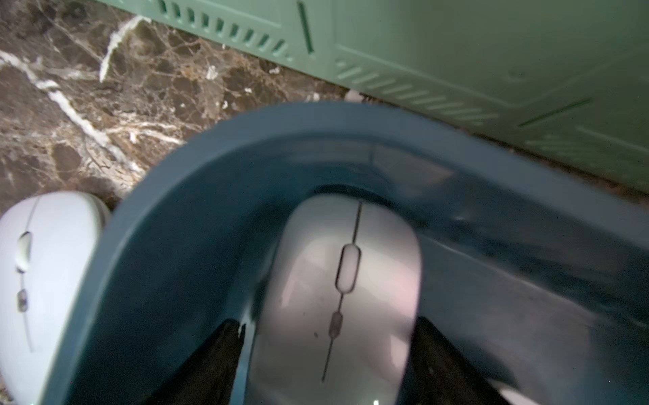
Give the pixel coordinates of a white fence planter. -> white fence planter not visible
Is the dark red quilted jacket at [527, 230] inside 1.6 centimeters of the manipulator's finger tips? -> can't see any dark red quilted jacket
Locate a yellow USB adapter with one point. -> not in view
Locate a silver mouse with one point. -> [337, 280]
